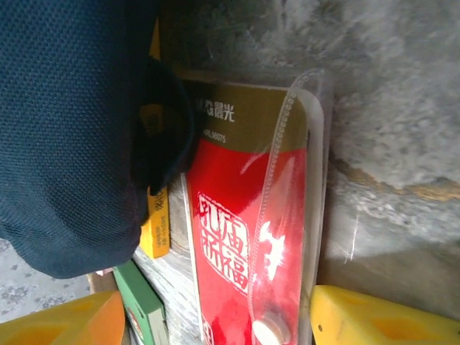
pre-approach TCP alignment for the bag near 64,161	left: 38 millimeters, up: 46 millimeters
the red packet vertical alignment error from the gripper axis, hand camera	up: 31 millimeters
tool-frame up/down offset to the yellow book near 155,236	down: 37 millimeters
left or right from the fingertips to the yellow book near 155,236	left
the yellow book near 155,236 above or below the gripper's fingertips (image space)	above
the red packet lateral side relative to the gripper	right
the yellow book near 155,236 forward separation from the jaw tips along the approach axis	89 millimeters
